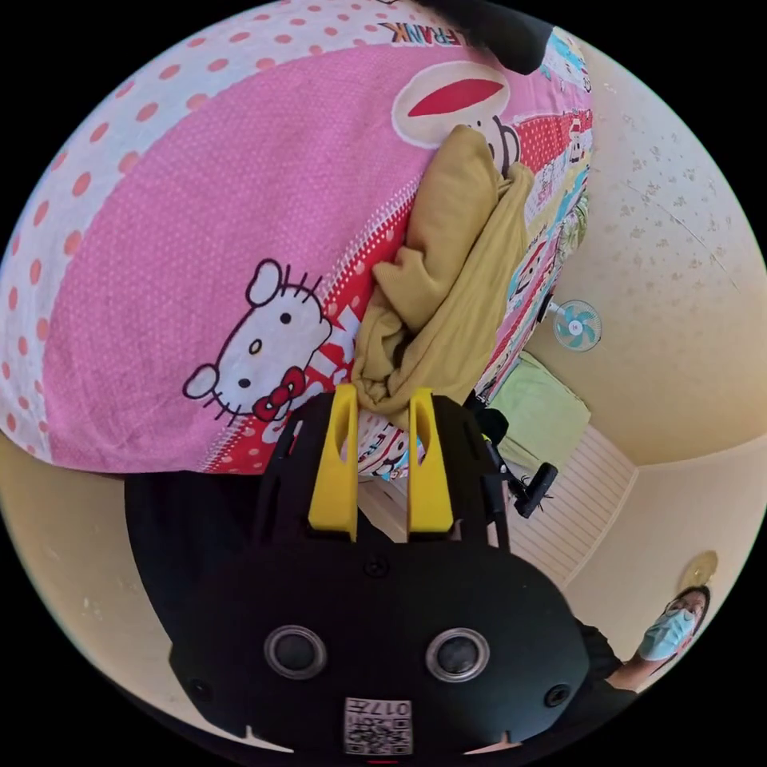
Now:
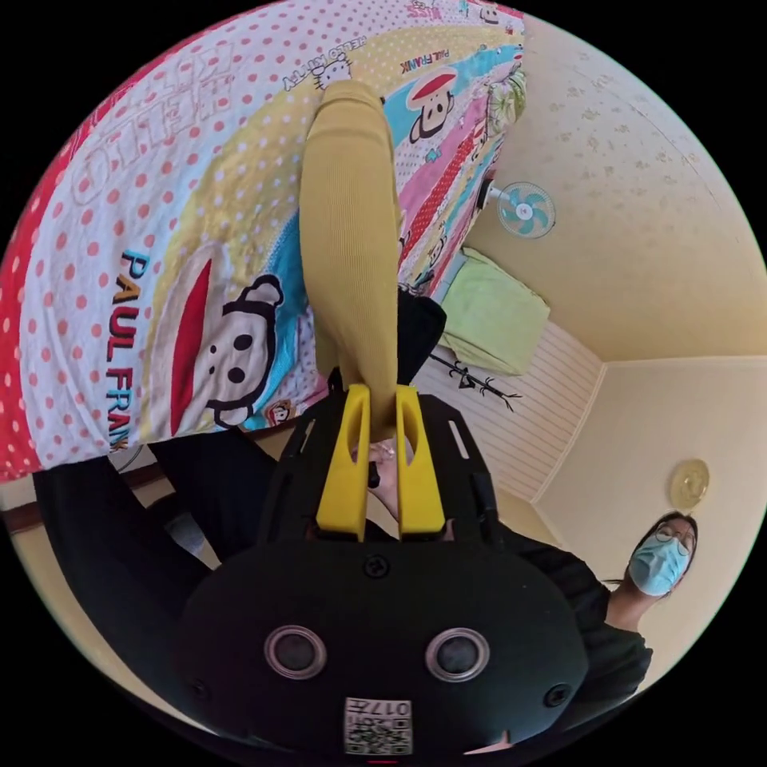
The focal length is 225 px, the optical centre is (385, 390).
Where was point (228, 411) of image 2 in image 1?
[385, 464]
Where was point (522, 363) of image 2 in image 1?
[558, 465]
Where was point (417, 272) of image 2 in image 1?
[487, 381]
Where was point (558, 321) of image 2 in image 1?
[598, 426]
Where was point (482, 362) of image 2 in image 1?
[521, 459]
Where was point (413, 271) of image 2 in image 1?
[485, 381]
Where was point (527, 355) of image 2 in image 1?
[565, 457]
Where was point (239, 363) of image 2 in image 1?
[404, 439]
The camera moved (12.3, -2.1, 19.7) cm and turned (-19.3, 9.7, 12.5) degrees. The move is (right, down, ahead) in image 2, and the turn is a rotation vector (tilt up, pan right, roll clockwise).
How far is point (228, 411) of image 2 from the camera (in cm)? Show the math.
Same point in image 1: (385, 464)
Lens distortion: too large to triangulate
Estimated depth: about 21.7 cm
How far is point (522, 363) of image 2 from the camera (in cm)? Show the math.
Same point in image 1: (558, 465)
Lens distortion: too large to triangulate
Estimated depth: about 210.2 cm
